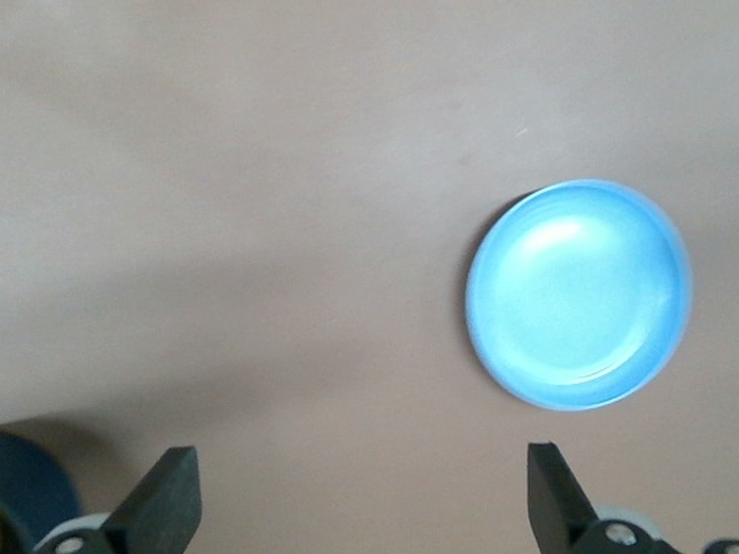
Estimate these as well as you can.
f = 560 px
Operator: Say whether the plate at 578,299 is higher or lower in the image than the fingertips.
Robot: The plate at 578,299 is higher in the image.
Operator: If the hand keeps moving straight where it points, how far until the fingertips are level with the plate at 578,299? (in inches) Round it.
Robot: 13 inches forward.
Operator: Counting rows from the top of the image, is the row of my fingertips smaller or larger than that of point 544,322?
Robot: The row number is larger for the fingertips.
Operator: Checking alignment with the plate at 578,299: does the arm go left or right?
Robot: Easy: right.
